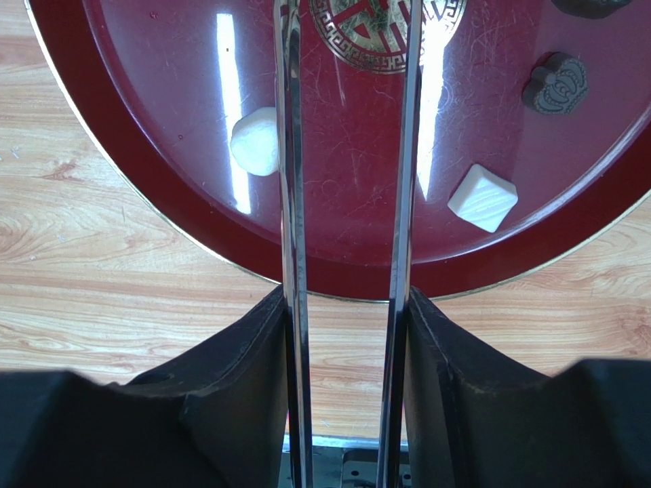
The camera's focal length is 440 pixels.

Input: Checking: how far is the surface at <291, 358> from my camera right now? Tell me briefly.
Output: 121 mm.
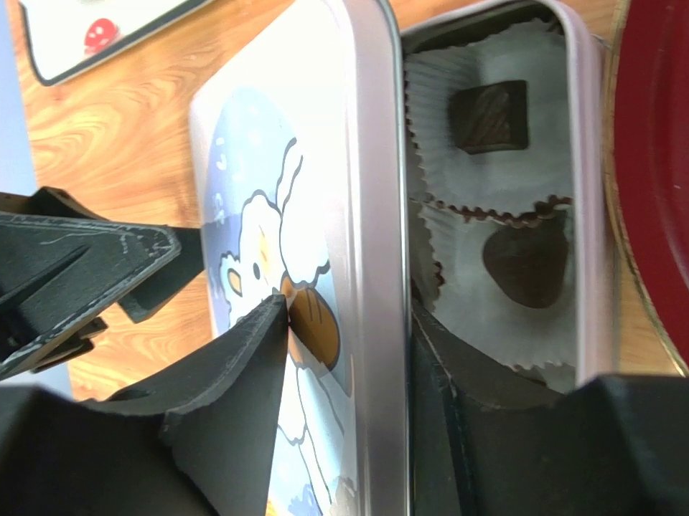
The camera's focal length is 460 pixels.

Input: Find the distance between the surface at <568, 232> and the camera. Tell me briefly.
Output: About 181 mm from the camera.
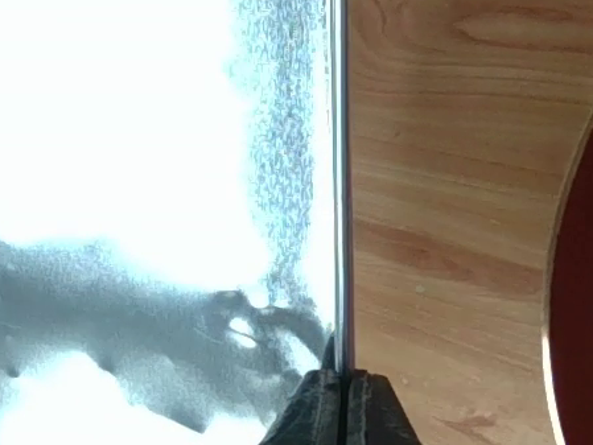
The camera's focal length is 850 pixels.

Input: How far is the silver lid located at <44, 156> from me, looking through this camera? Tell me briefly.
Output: Maybe 181 mm.
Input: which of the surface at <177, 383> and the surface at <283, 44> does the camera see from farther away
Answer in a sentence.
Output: The surface at <177, 383>, it's more distant.
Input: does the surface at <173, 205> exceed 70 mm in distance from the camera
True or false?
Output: true
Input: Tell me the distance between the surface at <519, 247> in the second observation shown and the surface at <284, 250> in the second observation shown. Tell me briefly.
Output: Roughly 103 mm in a straight line.
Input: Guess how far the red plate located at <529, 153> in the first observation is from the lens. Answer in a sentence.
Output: It's 218 mm away.
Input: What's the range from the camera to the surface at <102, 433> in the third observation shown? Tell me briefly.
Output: Maybe 194 mm.
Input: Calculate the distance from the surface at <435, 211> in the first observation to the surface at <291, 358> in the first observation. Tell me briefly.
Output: Roughly 145 mm.
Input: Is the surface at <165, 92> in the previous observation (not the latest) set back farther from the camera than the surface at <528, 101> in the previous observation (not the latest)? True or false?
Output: true
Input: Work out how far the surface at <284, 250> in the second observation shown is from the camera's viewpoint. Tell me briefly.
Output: 152 mm from the camera.
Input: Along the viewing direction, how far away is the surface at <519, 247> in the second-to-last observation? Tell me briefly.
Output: Depth: 196 mm.
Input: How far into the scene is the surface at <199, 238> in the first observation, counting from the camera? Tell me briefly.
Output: Estimated at 233 mm.
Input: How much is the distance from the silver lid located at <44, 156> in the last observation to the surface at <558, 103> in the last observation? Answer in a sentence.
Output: I get 199 mm.
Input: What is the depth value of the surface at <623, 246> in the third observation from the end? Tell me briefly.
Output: Approximately 237 mm.
